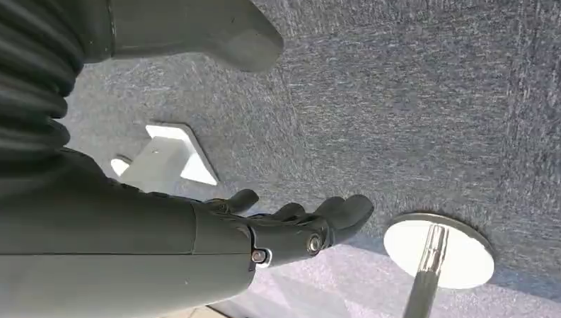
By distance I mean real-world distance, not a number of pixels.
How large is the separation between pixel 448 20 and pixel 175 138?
103.9 centimetres

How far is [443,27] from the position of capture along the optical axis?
552mm

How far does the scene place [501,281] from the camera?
0.89m

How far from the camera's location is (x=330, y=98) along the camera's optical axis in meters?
0.78

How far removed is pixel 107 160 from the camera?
75.56 inches

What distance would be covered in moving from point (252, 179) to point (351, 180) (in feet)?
1.44

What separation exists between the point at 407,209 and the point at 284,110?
0.46 metres

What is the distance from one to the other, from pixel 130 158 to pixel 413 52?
1573 mm

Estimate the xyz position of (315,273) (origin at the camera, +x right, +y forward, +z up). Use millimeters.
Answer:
(172, 1471, -554)

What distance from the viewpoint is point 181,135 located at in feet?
3.99

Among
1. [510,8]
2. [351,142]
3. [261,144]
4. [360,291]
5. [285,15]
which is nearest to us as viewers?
[510,8]

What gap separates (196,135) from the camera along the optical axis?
3.981 feet

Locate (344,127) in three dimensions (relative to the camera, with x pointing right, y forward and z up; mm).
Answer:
(172, 816, 85)

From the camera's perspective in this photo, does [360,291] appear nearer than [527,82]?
No

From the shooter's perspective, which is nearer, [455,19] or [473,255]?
[455,19]

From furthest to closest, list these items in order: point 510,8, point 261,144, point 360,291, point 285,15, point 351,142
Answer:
1. point 360,291
2. point 261,144
3. point 351,142
4. point 285,15
5. point 510,8

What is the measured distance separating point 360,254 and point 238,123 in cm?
67.3

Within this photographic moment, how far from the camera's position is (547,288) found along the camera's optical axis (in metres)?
0.82

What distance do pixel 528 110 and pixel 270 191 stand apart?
2.786 ft

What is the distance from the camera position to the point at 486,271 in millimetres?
832

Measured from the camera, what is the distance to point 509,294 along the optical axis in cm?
90.9

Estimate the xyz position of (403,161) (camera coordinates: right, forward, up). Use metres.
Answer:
(0.321, 0.790, -0.005)

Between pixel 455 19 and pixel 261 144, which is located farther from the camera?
pixel 261 144
